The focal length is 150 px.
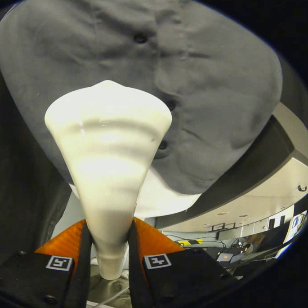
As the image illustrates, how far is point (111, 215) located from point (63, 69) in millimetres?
204

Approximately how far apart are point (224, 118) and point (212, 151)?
0.069 metres

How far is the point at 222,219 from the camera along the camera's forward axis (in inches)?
20.68

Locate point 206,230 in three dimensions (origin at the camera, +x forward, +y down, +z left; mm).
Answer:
(864, 582, -418)

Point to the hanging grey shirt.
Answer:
[96,43]

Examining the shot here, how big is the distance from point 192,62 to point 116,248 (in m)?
0.245

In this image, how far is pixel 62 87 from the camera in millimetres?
155

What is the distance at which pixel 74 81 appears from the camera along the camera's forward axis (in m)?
0.152

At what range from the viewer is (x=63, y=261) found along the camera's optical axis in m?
0.048

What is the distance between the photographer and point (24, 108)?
16.5 cm

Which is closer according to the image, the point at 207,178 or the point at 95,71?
the point at 95,71

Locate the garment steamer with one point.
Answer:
[107, 142]

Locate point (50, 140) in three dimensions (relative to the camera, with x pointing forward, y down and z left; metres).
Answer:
(0.215, -0.032, 0.183)

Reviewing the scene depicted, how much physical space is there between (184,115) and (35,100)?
227mm

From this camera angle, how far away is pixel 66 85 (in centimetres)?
15.3

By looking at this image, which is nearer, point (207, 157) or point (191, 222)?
point (207, 157)

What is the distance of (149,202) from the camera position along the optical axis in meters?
0.370

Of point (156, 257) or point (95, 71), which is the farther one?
point (95, 71)

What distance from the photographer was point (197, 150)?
238 millimetres

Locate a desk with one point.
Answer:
(236,252)
